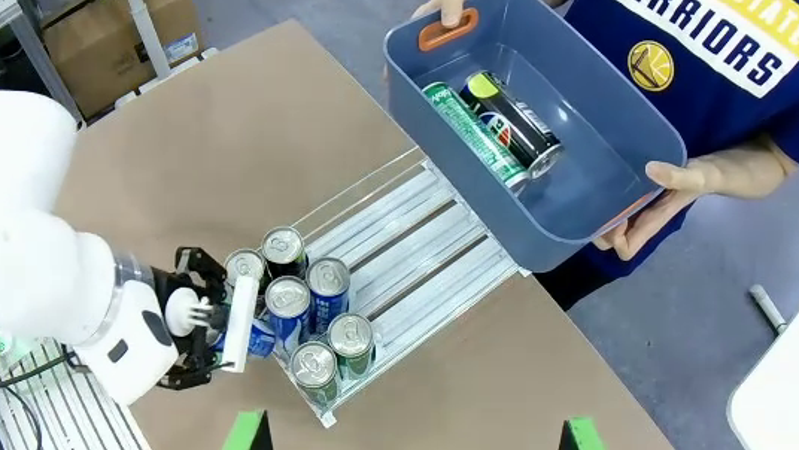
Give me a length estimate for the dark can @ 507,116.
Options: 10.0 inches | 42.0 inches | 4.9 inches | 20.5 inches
4.9 inches
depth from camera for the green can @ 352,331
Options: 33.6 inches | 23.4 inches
23.4 inches
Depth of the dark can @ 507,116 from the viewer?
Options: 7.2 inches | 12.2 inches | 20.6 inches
20.6 inches
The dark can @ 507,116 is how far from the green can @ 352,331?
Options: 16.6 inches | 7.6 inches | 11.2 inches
11.2 inches
